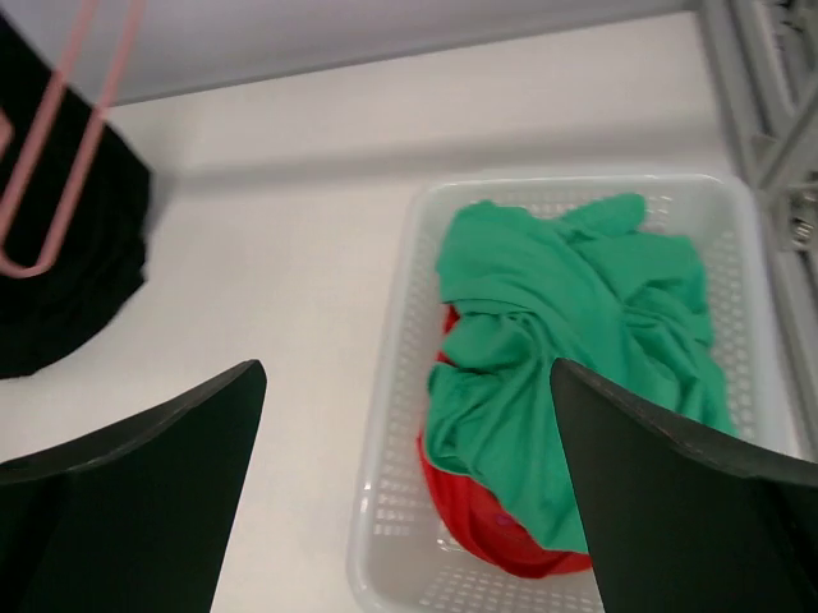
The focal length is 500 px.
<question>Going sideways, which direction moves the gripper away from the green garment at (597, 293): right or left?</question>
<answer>Left.</answer>
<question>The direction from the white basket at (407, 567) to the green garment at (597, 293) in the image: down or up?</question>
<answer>Up.</answer>
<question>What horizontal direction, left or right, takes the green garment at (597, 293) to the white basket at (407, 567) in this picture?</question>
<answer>Left.</answer>
